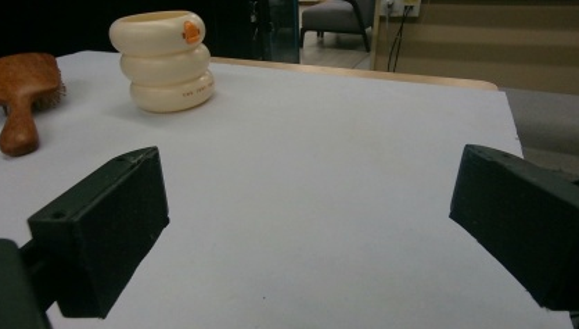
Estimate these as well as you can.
Query: Roughly how far is the spot at [283, 83] from the spot at [352, 160] in the actual scene? Answer in a sentence.
Result: The Euclidean distance from the spot at [283, 83] to the spot at [352, 160] measures 21.2 centimetres.
Query: Length of the straight line joining the spot at [344, 301] and the spot at [504, 296]? Answer in a sentence.
Result: The actual distance between the spot at [344, 301] and the spot at [504, 296] is close to 7.8 centimetres.
Query: Please report the distance between the lens and the spot at [283, 83]. Answer in a sentence.
Result: From the look of it, the spot at [283, 83] is 42.3 centimetres from the camera.
Query: From where the camera stands, is the spot at [212, 68] or the spot at [352, 160] closer? Answer in a sentence.
Result: Between the spot at [212, 68] and the spot at [352, 160], the one that comes first in depth is the spot at [352, 160].
Query: Depth reading at the spot at [504, 296]? Answer in a sentence.
Result: The scene depth at the spot at [504, 296] is 14.7 centimetres.
Query: how much further back is the spot at [46, 181] compared to the spot at [344, 301]
Answer in a sentence.
Result: The difference in camera distance, the spot at [46, 181] minus the spot at [344, 301], is 10.3 centimetres.
Query: Camera-to-spot at [14, 136] range? Answer in a sentence.
Result: The spot at [14, 136] has a depth from the camera of 28.6 centimetres.
